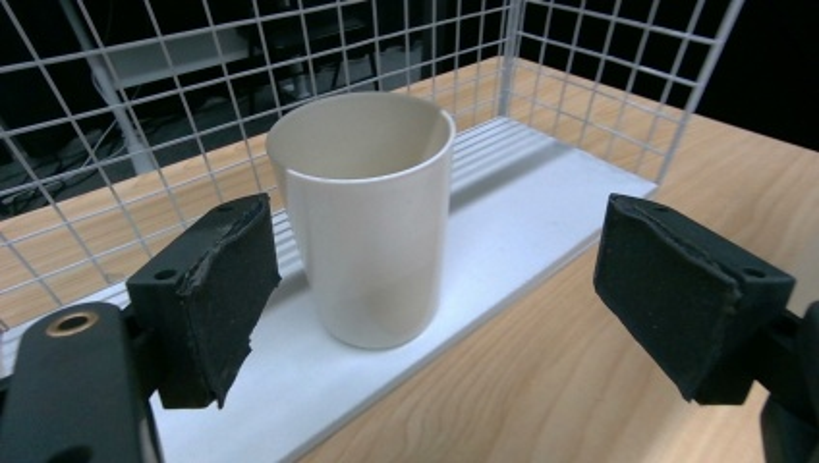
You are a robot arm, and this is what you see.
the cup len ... 11.4 centimetres
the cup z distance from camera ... 19.9 centimetres
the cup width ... 6.1 centimetres
